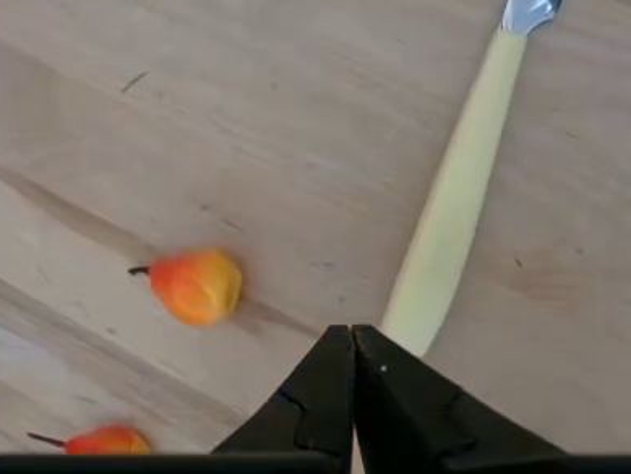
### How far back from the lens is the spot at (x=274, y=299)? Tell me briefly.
Somewhere near 0.198 m.

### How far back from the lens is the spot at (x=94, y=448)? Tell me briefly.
Somewhere near 0.210 m.

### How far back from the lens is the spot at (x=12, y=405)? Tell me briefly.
Somewhere near 0.234 m.

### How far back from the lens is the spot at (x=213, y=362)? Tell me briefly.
Somewhere near 0.208 m.

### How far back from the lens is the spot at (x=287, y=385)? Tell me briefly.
Somewhere near 0.075 m.

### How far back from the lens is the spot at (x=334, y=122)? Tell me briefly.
Somewhere near 0.183 m.

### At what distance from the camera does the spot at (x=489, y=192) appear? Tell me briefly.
The camera is 0.176 m from the spot at (x=489, y=192).

